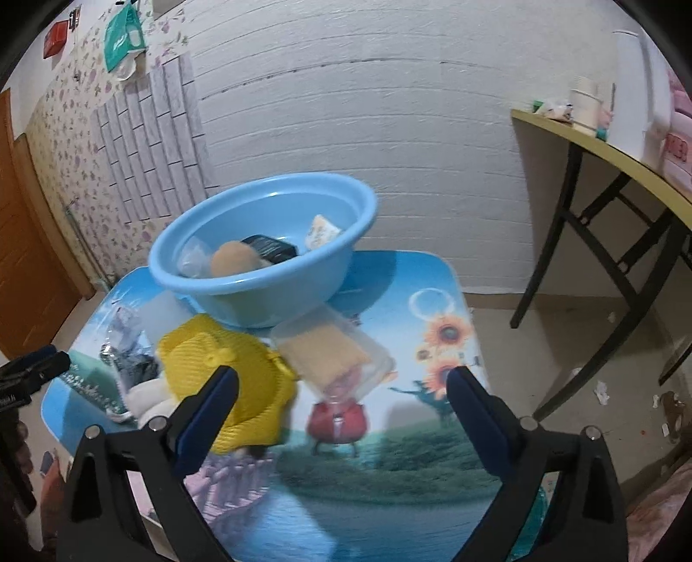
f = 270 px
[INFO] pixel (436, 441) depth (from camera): 16.3 cm
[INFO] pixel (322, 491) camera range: 14.3 cm
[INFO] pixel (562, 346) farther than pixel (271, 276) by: 58.3 cm
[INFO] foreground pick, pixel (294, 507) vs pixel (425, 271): pixel (294, 507)
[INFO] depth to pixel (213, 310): 23.2 cm
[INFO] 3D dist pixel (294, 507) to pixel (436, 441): 11.2 cm
